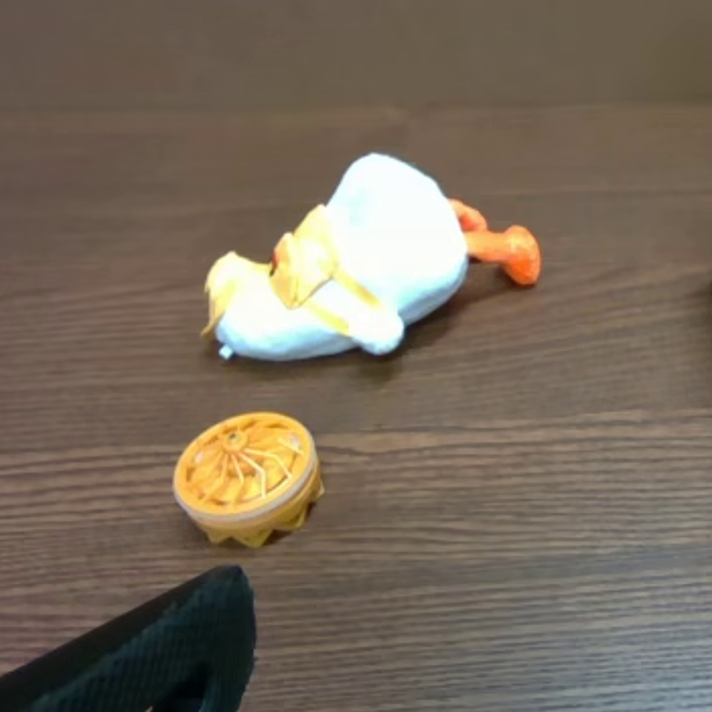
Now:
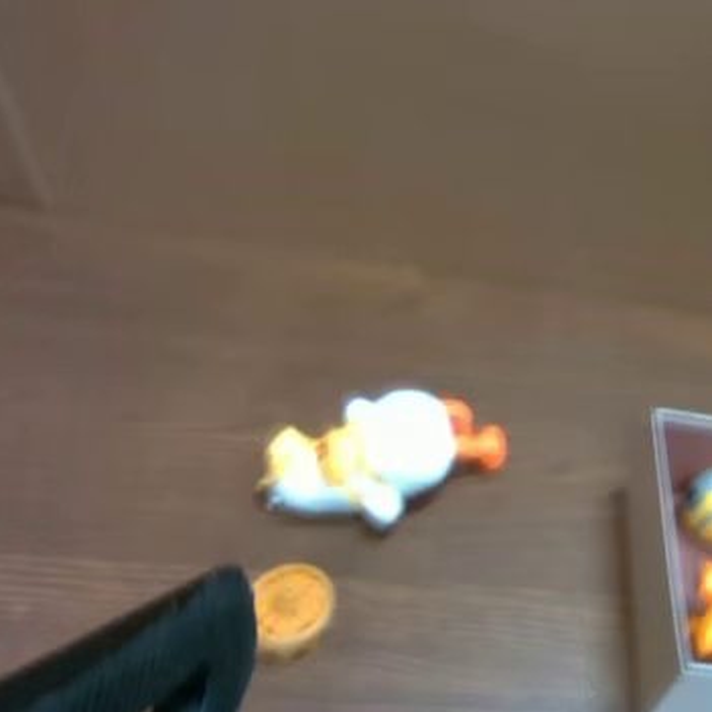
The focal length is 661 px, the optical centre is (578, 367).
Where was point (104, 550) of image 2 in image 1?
out of view
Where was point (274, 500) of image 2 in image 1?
[224, 352]
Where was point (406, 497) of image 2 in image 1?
[409, 320]
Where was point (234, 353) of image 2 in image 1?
[166, 212]
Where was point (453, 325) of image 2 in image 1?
[448, 150]
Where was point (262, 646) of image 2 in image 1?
[208, 525]
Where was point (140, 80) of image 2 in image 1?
out of view
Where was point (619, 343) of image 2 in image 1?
[664, 142]
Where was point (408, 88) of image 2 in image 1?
out of view
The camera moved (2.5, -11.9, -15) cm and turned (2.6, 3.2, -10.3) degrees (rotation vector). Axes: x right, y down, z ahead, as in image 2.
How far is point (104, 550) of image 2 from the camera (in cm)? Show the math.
Same point in image 1: out of view, so can't triangulate
Depth: about 41.8 cm
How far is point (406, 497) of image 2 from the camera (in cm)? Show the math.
Same point in image 1: (409, 320)
Lens distortion: small
With the camera's turn undone = (409, 320) rotated by (-2.6, -3.2, 10.3) degrees = (379, 316)
Parallax in y = 316 - 497 = -181 px
Pixels from centre = 316 - 367 = -51 px
Depth = (focal length * move down - pixels from centre * move ahead) / parallax = (661 * (-11.9) - (-51) * (-15)) / (-181) = (-7865.9 - 765) / (-181) = -8630.9 / (-181) = 47.7 cm
